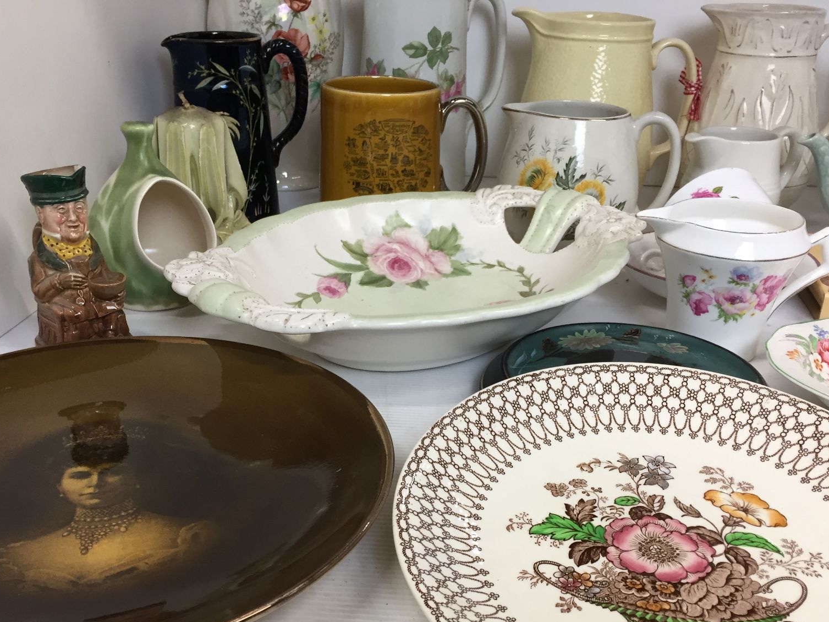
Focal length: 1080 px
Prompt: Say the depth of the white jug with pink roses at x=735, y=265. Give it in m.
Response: 0.652 m

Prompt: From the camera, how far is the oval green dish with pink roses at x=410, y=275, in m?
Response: 0.737 m

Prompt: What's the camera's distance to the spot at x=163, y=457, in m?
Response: 0.569 m

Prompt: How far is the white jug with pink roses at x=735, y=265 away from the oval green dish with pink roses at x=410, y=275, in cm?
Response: 21.3 cm

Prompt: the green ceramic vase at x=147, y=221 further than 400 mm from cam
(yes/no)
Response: Yes

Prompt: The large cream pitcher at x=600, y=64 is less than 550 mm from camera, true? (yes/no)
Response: No

